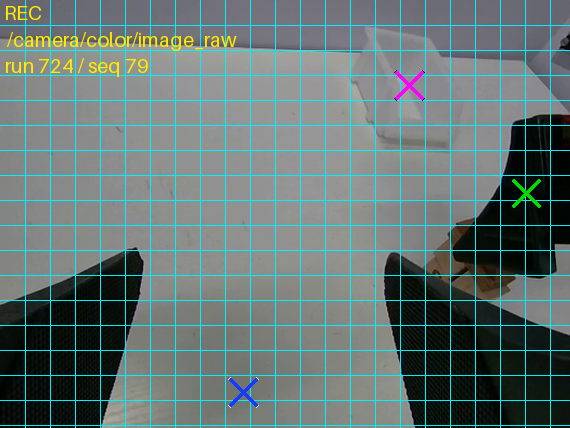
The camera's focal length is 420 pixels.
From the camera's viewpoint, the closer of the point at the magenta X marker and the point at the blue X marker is the point at the blue X marker.
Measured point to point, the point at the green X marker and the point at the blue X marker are 28.0 cm apart.
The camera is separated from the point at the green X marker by 27.5 cm.
